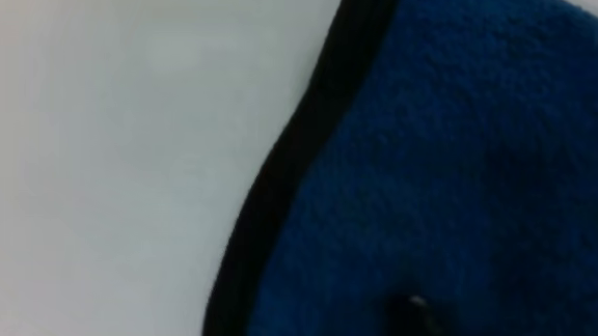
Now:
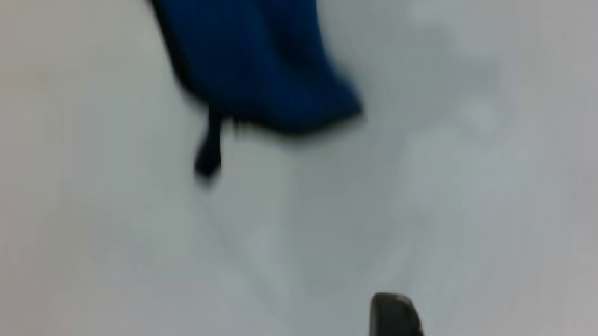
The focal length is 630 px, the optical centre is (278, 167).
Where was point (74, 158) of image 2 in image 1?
out of view
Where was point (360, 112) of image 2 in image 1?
out of view
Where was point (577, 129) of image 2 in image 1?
out of view
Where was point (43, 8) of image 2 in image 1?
out of view
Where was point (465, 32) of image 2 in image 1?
out of view
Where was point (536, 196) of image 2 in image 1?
out of view
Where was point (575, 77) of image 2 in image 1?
out of view
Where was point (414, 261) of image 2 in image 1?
out of view
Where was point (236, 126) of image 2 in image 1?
out of view
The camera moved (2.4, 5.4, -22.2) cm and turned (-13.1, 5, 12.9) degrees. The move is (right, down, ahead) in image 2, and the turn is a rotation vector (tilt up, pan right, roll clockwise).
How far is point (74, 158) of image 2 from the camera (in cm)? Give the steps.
Same point in image 1: out of view, so can't triangulate
Estimated depth ≈ 36.0 cm
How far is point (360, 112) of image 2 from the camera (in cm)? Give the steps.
Same point in image 1: out of view, so can't triangulate
Estimated depth ≈ 36.4 cm
